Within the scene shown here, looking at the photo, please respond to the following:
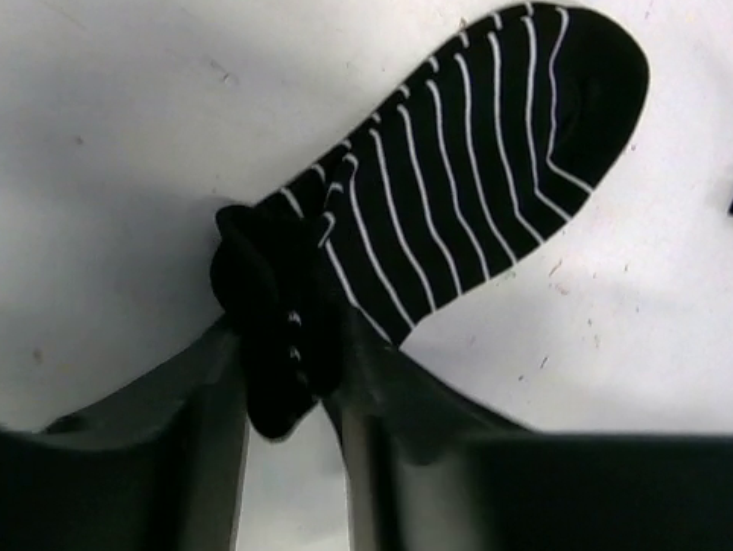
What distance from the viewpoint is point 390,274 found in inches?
7.44

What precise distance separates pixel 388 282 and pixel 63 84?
110 mm

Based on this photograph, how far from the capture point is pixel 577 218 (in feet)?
0.823

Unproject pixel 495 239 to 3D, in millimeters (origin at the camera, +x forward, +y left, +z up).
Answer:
(213, -45, 13)

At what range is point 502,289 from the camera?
24.0cm

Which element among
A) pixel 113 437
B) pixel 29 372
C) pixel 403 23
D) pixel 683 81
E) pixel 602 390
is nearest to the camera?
pixel 113 437

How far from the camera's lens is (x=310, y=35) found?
5.60 inches

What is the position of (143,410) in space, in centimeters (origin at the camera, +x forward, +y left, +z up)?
(8.0, 3.0, -1.8)

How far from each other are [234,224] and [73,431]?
84 millimetres

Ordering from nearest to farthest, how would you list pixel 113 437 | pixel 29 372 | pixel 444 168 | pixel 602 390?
pixel 113 437 → pixel 29 372 → pixel 444 168 → pixel 602 390

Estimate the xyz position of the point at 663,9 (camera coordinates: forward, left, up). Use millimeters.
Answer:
(228, -113, 101)

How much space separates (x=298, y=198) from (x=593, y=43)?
120 mm

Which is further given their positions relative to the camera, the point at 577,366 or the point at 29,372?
the point at 577,366

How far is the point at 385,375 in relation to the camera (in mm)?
98

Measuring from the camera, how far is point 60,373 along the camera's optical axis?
0.453 feet

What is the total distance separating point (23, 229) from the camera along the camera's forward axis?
120mm

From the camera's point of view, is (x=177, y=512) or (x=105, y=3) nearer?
(x=177, y=512)

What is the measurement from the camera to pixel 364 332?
122 millimetres

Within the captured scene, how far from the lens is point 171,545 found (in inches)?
2.74

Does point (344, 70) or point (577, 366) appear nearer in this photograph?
point (344, 70)

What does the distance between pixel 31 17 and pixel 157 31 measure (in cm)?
2.5

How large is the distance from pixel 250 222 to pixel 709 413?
1.554 feet

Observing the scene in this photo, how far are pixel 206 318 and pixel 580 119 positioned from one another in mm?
148
